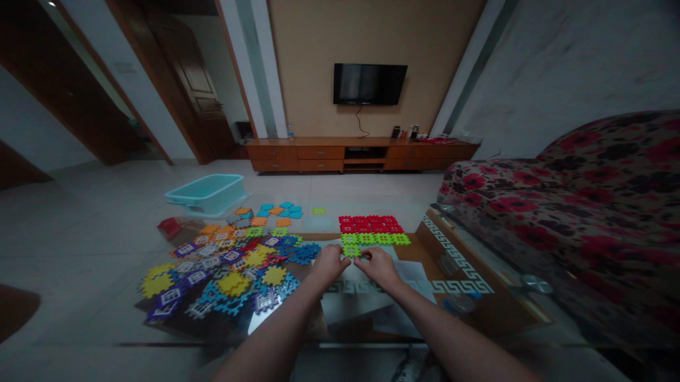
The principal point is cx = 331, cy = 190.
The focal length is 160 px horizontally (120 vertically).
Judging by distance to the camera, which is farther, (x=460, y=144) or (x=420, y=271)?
(x=460, y=144)

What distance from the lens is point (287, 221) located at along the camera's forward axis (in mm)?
634

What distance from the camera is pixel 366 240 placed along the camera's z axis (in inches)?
21.19

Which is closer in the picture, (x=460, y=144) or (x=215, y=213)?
(x=215, y=213)

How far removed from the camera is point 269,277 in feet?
1.366

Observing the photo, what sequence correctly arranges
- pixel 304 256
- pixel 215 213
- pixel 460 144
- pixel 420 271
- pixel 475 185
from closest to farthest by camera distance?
pixel 304 256 → pixel 215 213 → pixel 420 271 → pixel 475 185 → pixel 460 144

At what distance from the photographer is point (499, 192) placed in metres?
0.894

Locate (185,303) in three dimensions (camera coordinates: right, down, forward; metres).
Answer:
(-0.350, 0.361, 0.395)

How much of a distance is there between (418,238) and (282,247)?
0.785 meters

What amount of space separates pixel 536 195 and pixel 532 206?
158 millimetres

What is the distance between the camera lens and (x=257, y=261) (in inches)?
18.30

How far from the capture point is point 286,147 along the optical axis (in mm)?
1758

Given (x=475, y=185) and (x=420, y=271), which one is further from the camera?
(x=475, y=185)

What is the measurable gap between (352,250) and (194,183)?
2.336ft

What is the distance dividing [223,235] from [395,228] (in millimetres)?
603

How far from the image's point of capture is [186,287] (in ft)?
1.320

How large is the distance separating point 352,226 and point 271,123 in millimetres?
1908

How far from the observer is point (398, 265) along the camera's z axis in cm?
75.9

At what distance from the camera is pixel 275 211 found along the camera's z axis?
2.248ft

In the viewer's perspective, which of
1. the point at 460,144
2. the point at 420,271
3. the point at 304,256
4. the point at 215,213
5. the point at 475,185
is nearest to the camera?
the point at 304,256

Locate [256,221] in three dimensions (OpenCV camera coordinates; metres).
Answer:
(-0.287, 0.158, 0.630)

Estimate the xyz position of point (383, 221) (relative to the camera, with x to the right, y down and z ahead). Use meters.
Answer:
(0.199, 0.156, 0.630)

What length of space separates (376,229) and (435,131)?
227.7 cm
